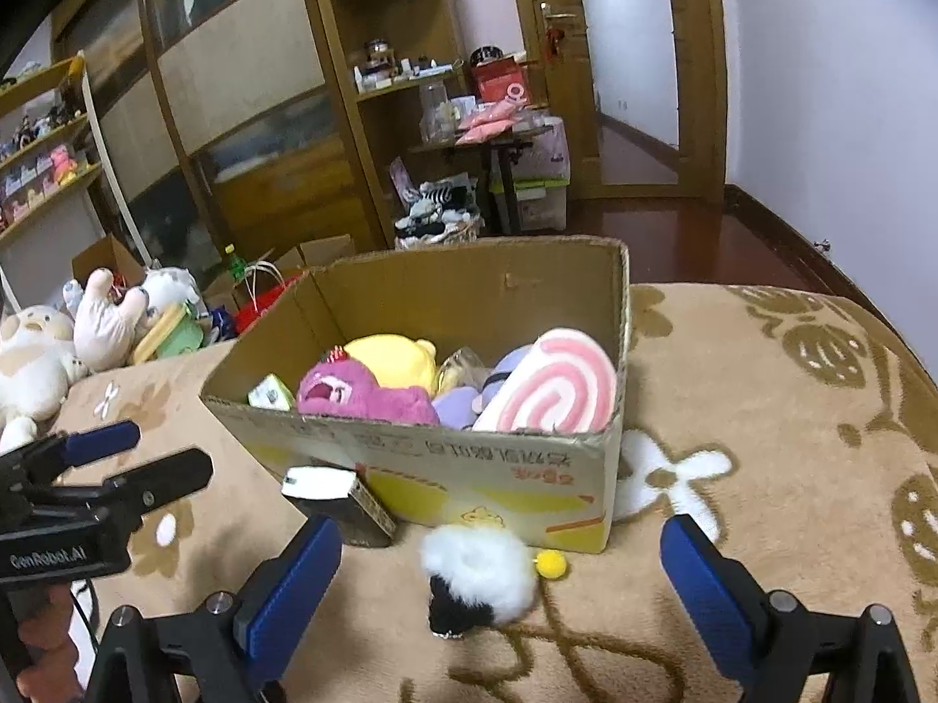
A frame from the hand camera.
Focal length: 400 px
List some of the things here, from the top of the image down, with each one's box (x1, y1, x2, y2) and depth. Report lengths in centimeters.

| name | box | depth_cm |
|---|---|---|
| cardboard box | [202, 235, 356, 314] | 100.0 |
| cardboard box | [201, 236, 629, 553] | 26.7 |
| red gift bag | [234, 261, 299, 335] | 86.7 |
| pink swirl plush | [473, 328, 617, 434] | 17.6 |
| yellow plush toy | [344, 334, 437, 397] | 27.2 |
| lavender plush toy | [433, 345, 531, 429] | 24.6 |
| pink swirl plush | [297, 347, 440, 426] | 21.4 |
| white fluffy sheep toy | [421, 525, 536, 639] | 17.1 |

